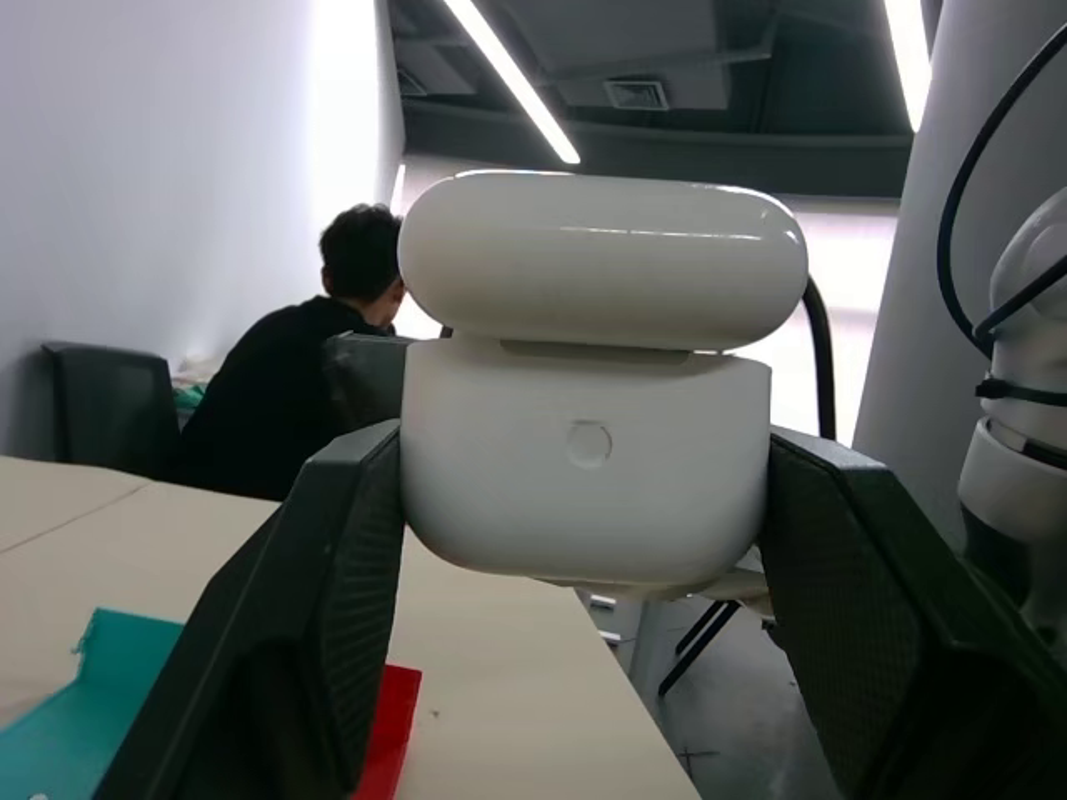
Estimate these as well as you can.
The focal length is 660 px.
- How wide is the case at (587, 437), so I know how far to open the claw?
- 2.0 inches.
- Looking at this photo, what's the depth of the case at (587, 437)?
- 3.5 inches.
